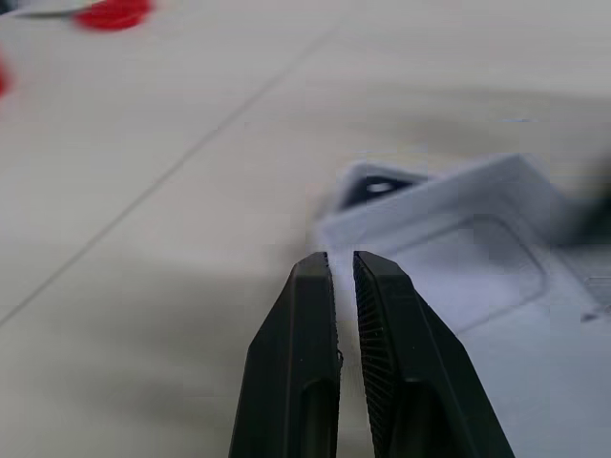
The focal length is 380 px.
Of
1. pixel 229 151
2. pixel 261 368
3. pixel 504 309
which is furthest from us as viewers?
pixel 229 151

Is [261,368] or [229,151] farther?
[229,151]

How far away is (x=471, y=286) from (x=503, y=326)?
0.022 m

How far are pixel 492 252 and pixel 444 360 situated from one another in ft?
0.475

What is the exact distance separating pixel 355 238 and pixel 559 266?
0.332ft

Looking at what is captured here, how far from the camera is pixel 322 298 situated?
72mm

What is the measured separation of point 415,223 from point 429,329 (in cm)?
13.9

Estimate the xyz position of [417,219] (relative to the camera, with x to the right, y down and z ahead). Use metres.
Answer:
(0.059, -0.006, 0.199)

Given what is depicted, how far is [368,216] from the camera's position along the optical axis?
0.188 m

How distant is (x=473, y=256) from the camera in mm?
187

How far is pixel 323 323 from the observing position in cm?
6.7

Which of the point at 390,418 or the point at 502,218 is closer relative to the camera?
the point at 390,418

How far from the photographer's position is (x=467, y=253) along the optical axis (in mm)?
188

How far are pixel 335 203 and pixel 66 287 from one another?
0.155 metres

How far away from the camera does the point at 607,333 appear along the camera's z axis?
0.528 ft

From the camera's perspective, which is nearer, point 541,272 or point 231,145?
point 541,272

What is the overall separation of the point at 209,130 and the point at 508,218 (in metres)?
0.223

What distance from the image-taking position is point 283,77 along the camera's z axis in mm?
353

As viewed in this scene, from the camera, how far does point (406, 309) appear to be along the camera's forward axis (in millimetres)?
69

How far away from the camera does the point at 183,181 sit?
0.257 metres

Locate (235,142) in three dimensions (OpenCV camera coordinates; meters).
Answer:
(-0.053, -0.067, 0.284)

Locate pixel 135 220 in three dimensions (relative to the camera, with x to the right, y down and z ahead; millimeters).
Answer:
(-106, -6, 233)

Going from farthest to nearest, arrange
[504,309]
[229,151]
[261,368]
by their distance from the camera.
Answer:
[229,151]
[504,309]
[261,368]
